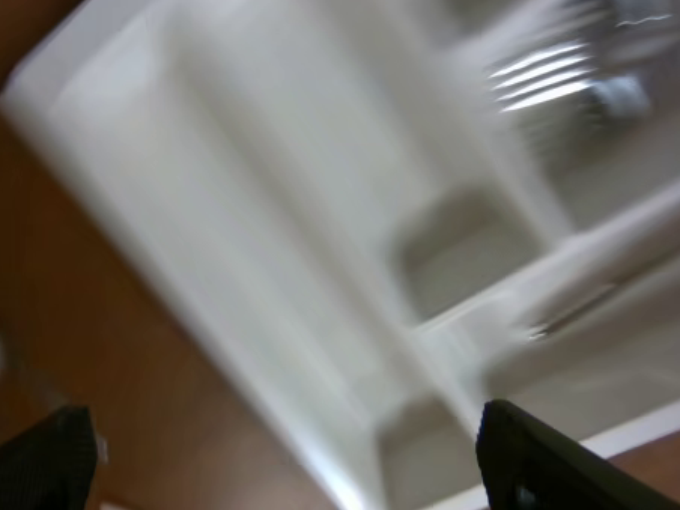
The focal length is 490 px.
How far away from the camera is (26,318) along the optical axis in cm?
32.2

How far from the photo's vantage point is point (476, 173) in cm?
24.9

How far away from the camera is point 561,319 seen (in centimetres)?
29.8

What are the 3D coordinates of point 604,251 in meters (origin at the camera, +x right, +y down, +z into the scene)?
(0.145, -0.002, 0.284)

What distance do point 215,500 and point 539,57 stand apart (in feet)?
1.180

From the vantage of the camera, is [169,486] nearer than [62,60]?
No

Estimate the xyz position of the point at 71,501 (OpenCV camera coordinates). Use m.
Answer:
(-0.048, 0.044, 0.082)

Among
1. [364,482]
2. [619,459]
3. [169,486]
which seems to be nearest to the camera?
[364,482]

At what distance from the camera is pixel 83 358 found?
1.082 feet

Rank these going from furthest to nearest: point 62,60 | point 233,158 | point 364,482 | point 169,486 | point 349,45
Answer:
point 169,486, point 364,482, point 233,158, point 349,45, point 62,60

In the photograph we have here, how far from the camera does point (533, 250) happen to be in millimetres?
242

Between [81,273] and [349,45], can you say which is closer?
[349,45]

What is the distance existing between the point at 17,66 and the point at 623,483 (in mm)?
334

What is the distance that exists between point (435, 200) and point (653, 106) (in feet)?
0.375

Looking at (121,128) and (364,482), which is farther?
(364,482)

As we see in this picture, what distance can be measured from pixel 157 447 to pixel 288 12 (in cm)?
30.6

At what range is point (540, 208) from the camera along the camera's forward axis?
24.3 cm

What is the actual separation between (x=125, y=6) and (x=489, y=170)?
0.600 ft

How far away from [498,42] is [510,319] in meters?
0.153

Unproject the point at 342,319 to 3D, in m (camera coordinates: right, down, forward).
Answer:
(0.001, 0.041, 0.309)

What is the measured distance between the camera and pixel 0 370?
33.7 centimetres

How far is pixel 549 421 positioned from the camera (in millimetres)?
283

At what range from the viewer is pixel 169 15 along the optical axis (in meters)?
0.221
